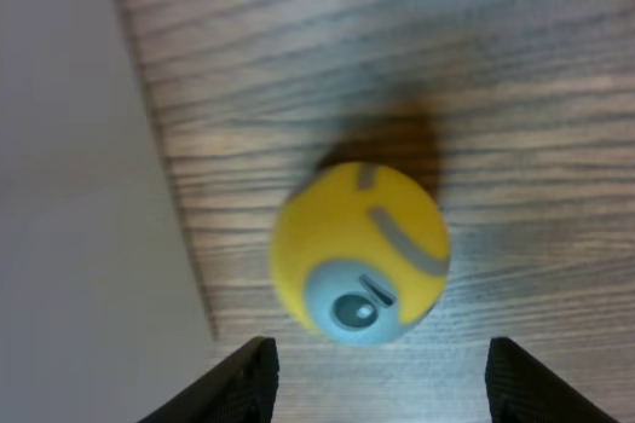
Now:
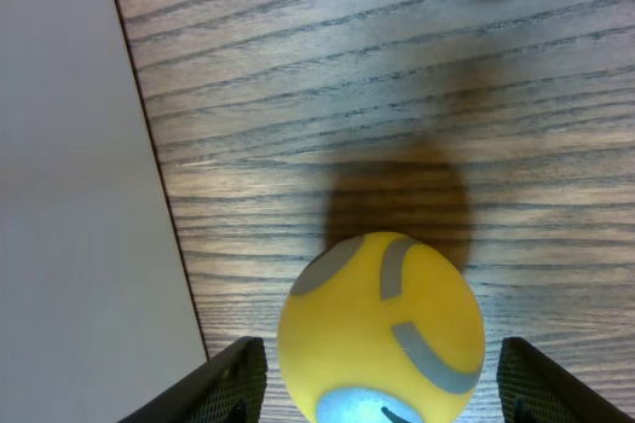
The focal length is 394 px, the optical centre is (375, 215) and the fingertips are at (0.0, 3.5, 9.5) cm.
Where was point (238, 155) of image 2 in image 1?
[229, 115]
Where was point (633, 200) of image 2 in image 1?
[573, 142]
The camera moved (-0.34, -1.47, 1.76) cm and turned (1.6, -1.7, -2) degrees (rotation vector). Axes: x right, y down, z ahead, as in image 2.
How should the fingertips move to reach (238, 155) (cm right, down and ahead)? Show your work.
Same point in image 1: (229, 115)
Lens distortion: small
Corrected for the turn = (229, 115) rotated by (-1.6, 1.7, 2) degrees = (246, 123)
Disparity in y = 123 - 155 = -32 px
Pixels from centre = 123 - 215 = -92 px
Depth = (focal length * move down - pixels from centre * move ahead) / disparity = (394 * (-1.47) - (-92) * 1.76) / (-32) = (-579.18 - (-161.92)) / (-32) = -417.26 / (-32) = 13.0 cm
Right of the camera = (x - centre x) * depth / focal length = (238 - 375) * 13.0 / 394 = -4.5 cm
Down from the camera = (y - centre y) * depth / focal length = (155 - 215) * 13.0 / 394 = -2.0 cm
From the fingertips = (right, down, depth) - fingertips = (-4.5, -2.0, 13.0) - (0.0, 3.5, 9.5) = (-4.5, -5.5, 3.5) cm
Between the fingers? no
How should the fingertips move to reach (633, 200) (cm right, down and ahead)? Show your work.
Same point in image 1: (573, 142)
Lens distortion: small
Corrected for the turn = (573, 142) rotated by (-1.6, 1.7, 2) degrees = (589, 159)
Disparity in x = 589 - 633 = -44 px
Pixels from centre = 589 - 375 = 214 px
Depth = (focal length * move right - pixels from centre * move ahead) / disparity = (394 * (-0.34) - 214 * 1.76) / (-44) = (-133.96 - 376.64) / (-44) = -510.6 / (-44) = 11.6 cm
Right of the camera = (x - centre x) * depth / focal length = (633 - 375) * 11.6 / 394 = 7.6 cm
Down from the camera = (y - centre y) * depth / focal length = (200 - 215) * 11.6 / 394 = -0.4 cm
From the fingertips = (right, down, depth) - fingertips = (7.6, -0.4, 11.6) - (0.0, 3.5, 9.5) = (7.6, -3.9, 2.1) cm
Between the fingers? no
